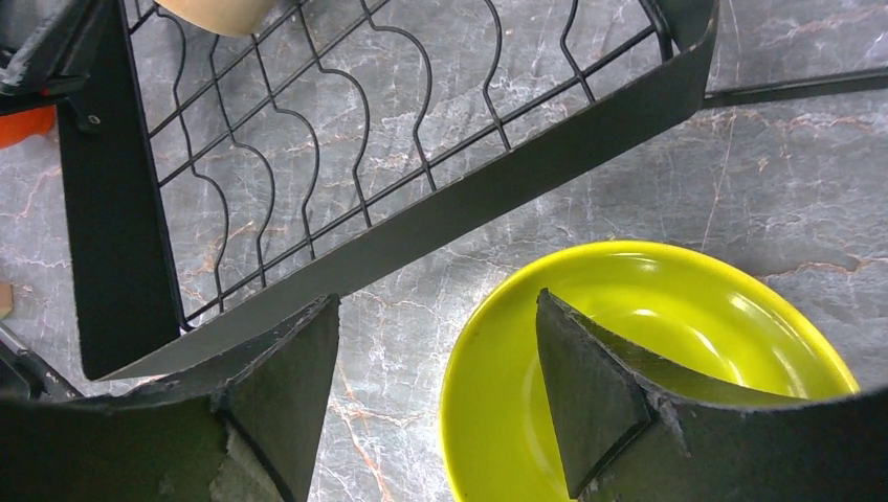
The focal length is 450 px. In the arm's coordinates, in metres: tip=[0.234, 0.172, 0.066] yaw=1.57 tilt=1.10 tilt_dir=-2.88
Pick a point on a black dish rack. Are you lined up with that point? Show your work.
Black dish rack: pixel (149, 335)
Where the gripper would land if it went straight down: (496, 307)
Offset right in the image ≈ -0.199 m
Offset up in the image ≈ -0.015 m
Image right, in the arm's axes = (cos(yaw), sin(yaw)) = (cos(1.57), sin(1.57)) = (0.001, 1.000)
Image up, in the arm's axes = (-sin(yaw), cos(yaw)) = (-1.000, 0.001)
Move = offset right × image right + offset up × image up = -0.199 × (0.001, 1.000) + (-0.015) × (-1.000, 0.001) = (0.015, -0.199) m
New position = tip + move = (0.234, 0.172) + (0.015, -0.199) = (0.249, -0.027) m
Distance to move = √(0.015² + (-0.199)²) = 0.200 m
Lined up (within 0.02 m)? 0.200 ≥ 0.02, so no
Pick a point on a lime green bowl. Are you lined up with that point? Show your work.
Lime green bowl: pixel (658, 292)
Where the gripper would land if it went straight down: (496, 307)
Offset right in the image ≈ 0.065 m
Offset up in the image ≈ 0.004 m
Image right, in the arm's axes = (cos(yaw), sin(yaw)) = (cos(1.57), sin(1.57)) = (0.001, 1.000)
Image up, in the arm's axes = (-sin(yaw), cos(yaw)) = (-1.000, 0.001)
Move = offset right × image right + offset up × image up = 0.065 × (0.001, 1.000) + 0.004 × (-1.000, 0.001) = (-0.004, 0.065) m
New position = tip + move = (0.234, 0.172) + (-0.004, 0.065) = (0.230, 0.237) m
Distance to move = √((-0.004)² + 0.065²) = 0.065 m
Lined up (within 0.02 m)? 0.065 ≥ 0.02, so no
